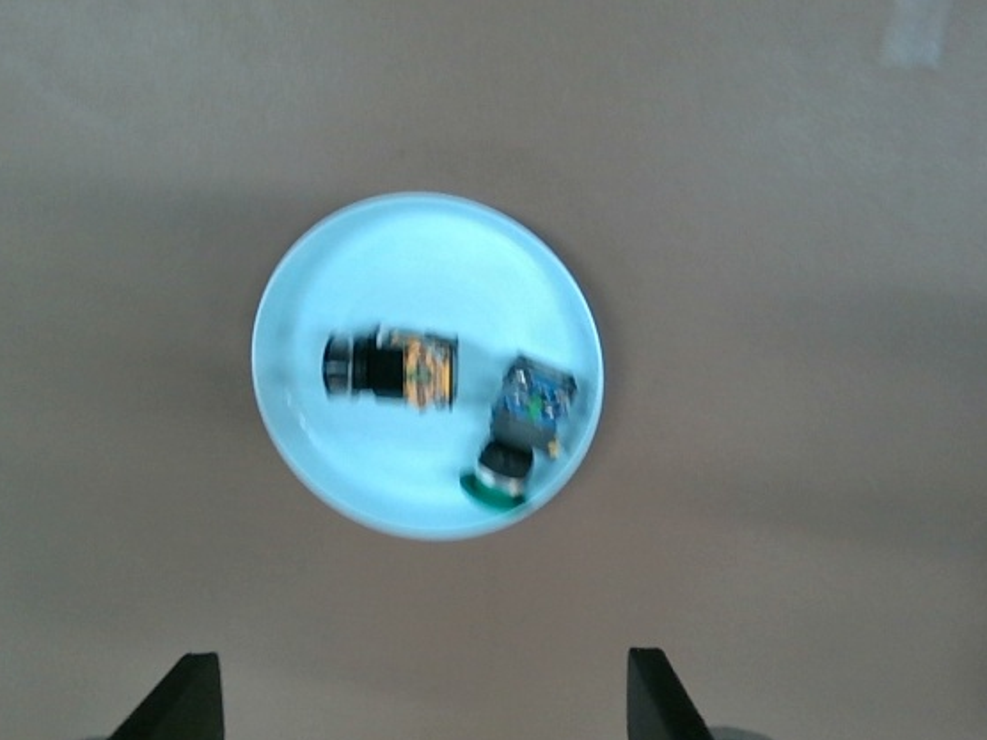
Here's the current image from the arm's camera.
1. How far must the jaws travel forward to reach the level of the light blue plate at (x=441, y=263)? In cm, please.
19.9 centimeters more.
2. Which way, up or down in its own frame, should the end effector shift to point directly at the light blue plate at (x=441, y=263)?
Move up.
